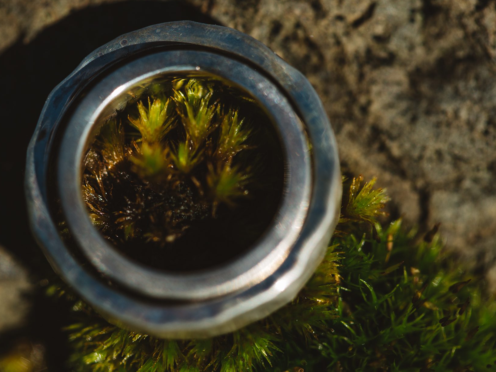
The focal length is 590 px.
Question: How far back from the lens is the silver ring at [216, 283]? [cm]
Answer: 4.0 cm.

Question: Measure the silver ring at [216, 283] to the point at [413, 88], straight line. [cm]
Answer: 2.4 cm.

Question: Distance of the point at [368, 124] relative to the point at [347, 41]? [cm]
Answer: 0.7 cm.

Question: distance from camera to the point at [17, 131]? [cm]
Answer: 5.2 cm.

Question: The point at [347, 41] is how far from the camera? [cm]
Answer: 4.9 cm.

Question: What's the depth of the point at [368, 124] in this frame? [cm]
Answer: 4.9 cm.

